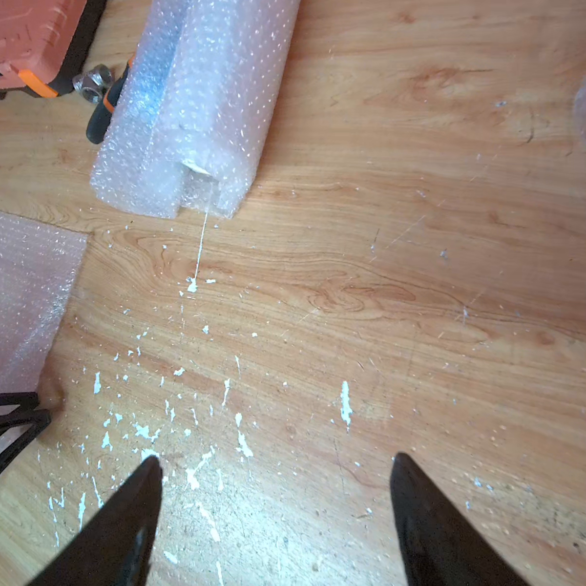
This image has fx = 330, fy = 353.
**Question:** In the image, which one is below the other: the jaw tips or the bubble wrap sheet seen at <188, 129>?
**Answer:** The jaw tips

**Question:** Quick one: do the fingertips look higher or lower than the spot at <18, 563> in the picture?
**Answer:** Higher

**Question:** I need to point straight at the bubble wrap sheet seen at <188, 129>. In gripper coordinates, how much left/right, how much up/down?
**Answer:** Left 71 millimeters; up 76 millimeters

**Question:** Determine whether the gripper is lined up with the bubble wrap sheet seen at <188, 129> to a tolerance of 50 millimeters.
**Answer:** No

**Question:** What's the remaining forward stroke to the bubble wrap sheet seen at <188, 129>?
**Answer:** Around 212 millimeters

